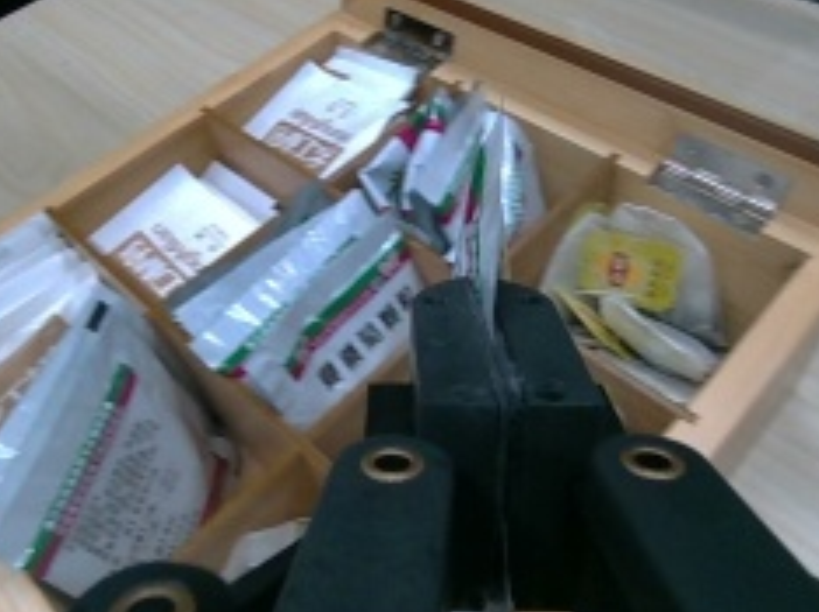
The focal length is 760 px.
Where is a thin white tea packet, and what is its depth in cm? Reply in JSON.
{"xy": [180, 225], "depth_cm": 28.4}
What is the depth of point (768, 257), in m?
0.23
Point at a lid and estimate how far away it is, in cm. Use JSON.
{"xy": [638, 40], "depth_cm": 41.9}
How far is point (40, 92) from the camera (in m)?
0.45
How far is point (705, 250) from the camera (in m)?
0.23
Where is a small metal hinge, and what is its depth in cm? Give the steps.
Location: (705, 176)
Edge pixels: (673, 158), (776, 210)
Apparent size = sqrt((776 - 673)**2 + (210 - 158)**2) = 115 px
True size ~ 3.6 cm
Distance = focal length * true size / apparent size = 760 * 3.6 / 115 = 23.8 cm
